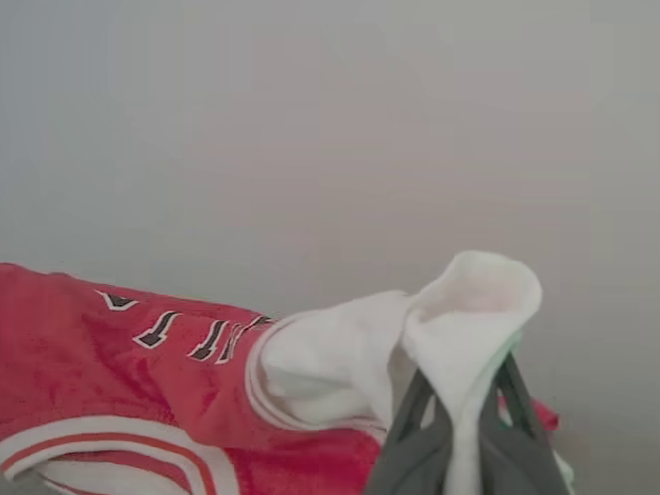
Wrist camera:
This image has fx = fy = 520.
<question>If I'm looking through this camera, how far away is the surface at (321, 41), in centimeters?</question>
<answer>Estimated at 33.8 cm.</answer>
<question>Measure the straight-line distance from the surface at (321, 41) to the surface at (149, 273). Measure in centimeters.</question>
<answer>Around 30.9 cm, point to point.</answer>
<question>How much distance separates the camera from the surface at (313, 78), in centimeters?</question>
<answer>It's roughly 35.6 cm from the lens.</answer>
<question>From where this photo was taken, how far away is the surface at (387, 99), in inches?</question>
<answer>About 13.4 in from the camera.</answer>
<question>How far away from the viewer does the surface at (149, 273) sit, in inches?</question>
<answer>About 21.8 in from the camera.</answer>
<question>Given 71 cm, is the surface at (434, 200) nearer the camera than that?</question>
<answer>Yes.</answer>
